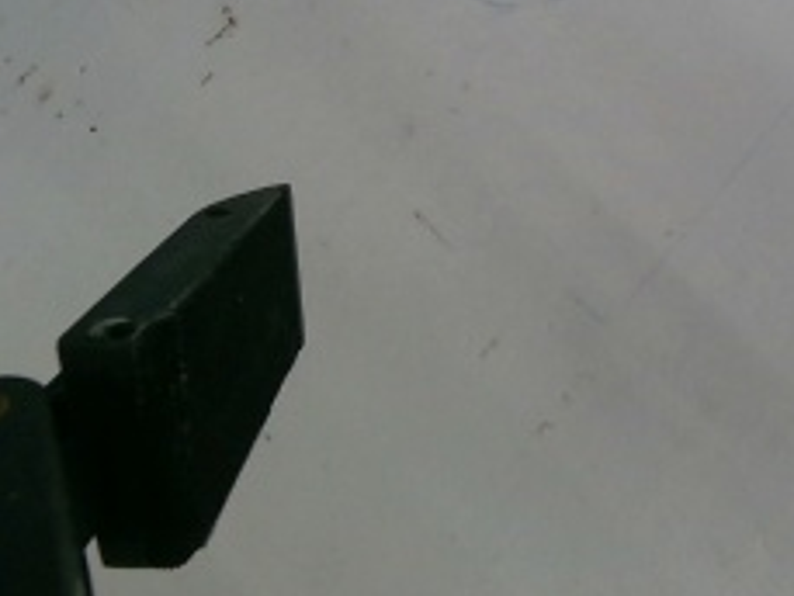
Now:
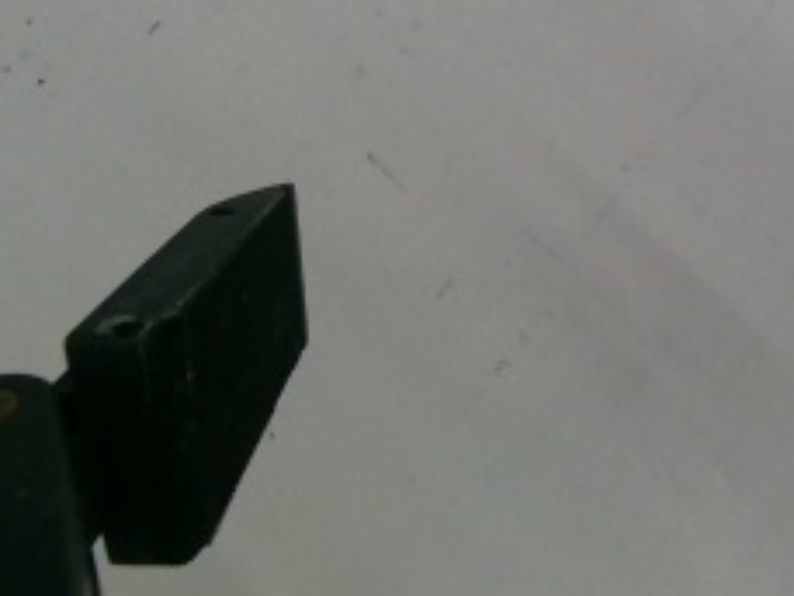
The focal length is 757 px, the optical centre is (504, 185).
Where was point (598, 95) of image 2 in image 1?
[644, 159]
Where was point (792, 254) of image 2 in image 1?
out of view
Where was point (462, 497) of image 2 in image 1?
[503, 557]
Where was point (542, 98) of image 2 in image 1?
[589, 161]
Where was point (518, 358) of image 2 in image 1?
[561, 419]
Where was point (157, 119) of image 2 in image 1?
[207, 169]
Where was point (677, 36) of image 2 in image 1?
[723, 104]
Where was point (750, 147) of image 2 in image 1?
[793, 215]
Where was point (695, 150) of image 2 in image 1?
[739, 217]
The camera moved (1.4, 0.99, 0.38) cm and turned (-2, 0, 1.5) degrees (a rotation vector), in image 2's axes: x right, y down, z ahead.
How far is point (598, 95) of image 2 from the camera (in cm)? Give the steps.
In image 1: (644, 159)
Lens distortion: small
With the camera's turn undone = (644, 159) rotated by (2, 0, -1.5) degrees = (643, 129)
Shift in x = 643 - 598 = 45 px
Pixels from centre = 643 - 504 = 139 px
Depth = (focal length * move right - pixels from centre * move ahead) / shift = (757 * 1.4 - 139 * 0.38) / 45 = (1059.8 - 52.82) / 45 = 1006.98 / 45 = 22.4 cm
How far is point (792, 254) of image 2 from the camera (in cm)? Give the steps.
In image 1: out of view, so can't triangulate
Estimated depth: about 21.0 cm
